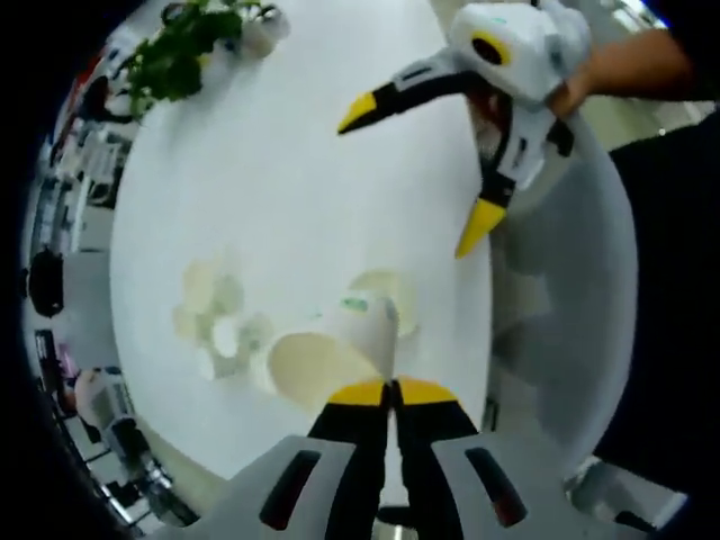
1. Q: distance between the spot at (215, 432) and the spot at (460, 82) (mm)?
710 millimetres
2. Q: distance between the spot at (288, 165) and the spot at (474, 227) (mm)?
304 millimetres
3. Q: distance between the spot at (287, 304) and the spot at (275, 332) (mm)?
50 millimetres
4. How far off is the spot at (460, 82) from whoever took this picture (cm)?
14.0 centimetres
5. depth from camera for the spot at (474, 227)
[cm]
15.6 centimetres
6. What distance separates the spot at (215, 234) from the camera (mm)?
342 millimetres
